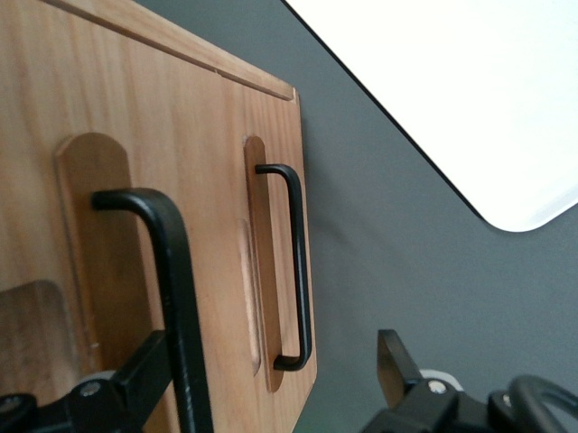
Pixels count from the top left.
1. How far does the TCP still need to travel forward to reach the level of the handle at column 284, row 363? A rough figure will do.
Around 12 centimeters.
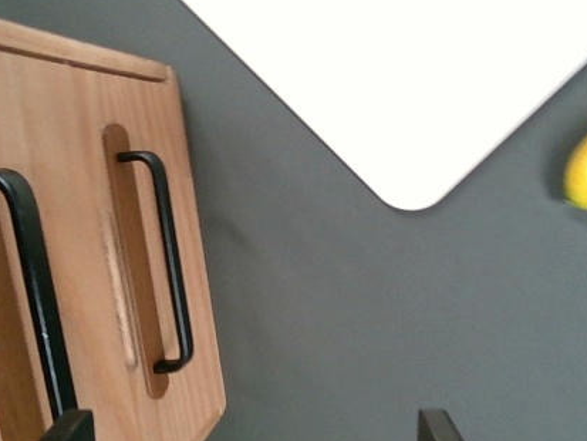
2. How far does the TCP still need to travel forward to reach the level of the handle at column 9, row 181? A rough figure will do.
Around 11 centimeters.
